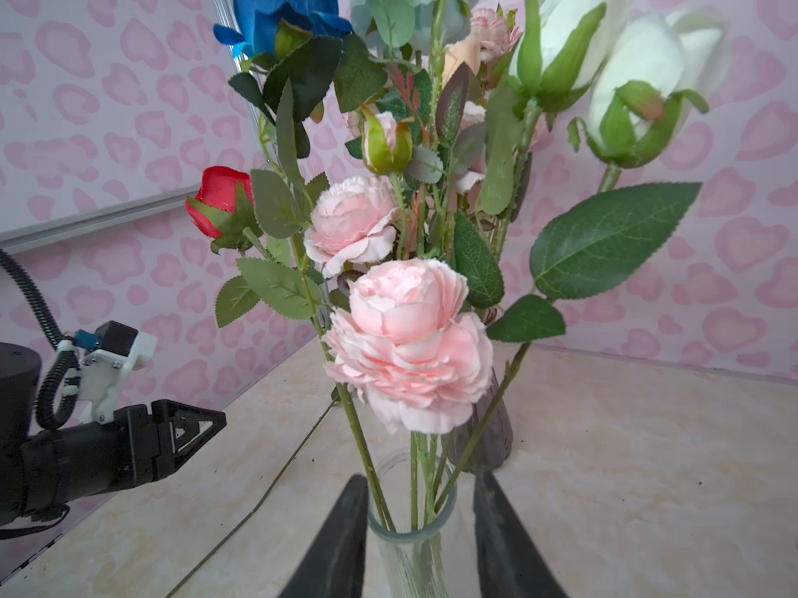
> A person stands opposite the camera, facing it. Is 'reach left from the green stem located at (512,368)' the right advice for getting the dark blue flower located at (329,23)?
no
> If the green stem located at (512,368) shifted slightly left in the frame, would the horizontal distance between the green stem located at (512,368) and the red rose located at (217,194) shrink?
yes
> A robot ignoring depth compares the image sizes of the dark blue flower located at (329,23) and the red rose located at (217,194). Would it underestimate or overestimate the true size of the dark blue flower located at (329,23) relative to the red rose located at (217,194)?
overestimate
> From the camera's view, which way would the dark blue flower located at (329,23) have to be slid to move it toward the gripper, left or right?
right
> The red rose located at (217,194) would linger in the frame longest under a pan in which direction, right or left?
left
